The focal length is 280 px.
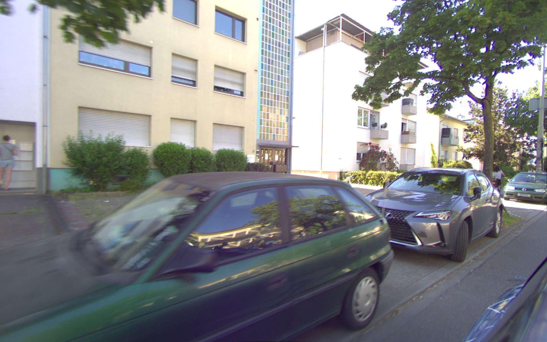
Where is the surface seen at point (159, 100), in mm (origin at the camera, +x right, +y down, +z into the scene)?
(-4714, -2751, 12062)

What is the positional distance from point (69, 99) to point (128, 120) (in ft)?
6.79

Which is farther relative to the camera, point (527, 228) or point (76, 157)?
point (76, 157)

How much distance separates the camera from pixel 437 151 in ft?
114

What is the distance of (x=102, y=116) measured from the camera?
10.9 meters

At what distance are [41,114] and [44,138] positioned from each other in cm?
86

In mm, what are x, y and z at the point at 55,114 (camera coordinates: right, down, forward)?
(-7429, -1774, 9791)

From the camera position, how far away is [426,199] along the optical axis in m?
4.71

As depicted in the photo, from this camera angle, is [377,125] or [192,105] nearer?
[192,105]

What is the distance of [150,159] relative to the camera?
39.1ft

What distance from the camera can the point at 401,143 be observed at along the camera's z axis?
2799 centimetres

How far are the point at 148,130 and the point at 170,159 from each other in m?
1.83

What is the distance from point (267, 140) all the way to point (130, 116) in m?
7.17

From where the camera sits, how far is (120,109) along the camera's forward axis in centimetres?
1109

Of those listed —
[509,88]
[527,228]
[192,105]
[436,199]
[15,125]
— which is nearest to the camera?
[436,199]

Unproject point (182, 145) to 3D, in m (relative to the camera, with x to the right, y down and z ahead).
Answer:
(-3.72, -0.93, 12.05)

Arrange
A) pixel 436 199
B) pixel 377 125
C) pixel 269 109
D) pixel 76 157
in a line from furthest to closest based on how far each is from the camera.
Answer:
pixel 377 125, pixel 269 109, pixel 76 157, pixel 436 199

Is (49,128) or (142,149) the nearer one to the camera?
(49,128)

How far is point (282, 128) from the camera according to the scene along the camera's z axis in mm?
16771

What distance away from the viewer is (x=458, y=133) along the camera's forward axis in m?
39.4

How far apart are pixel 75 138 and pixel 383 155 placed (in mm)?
20766

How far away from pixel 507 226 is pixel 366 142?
1701 cm

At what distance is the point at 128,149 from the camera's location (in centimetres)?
1123
